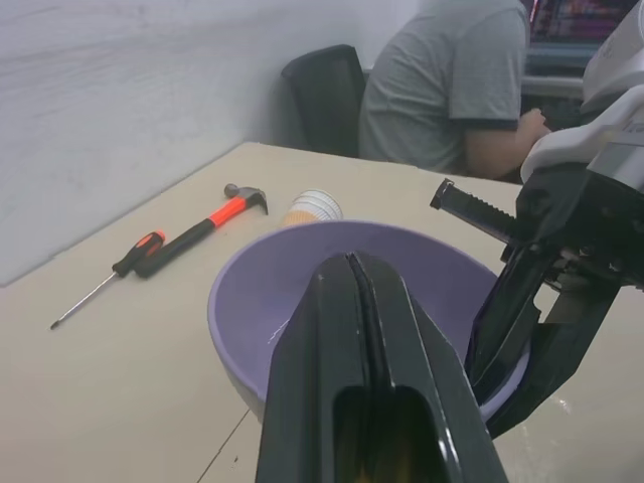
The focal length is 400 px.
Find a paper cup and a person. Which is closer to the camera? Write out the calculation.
Paper cup: pixel (313, 206), depth ≈ 50.4 cm
Person: pixel (453, 85), depth ≈ 80.4 cm
Depths: 50.4 < 80.4
Closer: paper cup
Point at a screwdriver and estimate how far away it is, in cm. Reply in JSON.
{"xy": [106, 282], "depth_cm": 49.5}
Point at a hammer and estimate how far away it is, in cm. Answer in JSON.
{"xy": [202, 228], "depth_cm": 55.9}
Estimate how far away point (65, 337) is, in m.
0.42
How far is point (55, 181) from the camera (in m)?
0.51
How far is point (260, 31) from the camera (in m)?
0.79
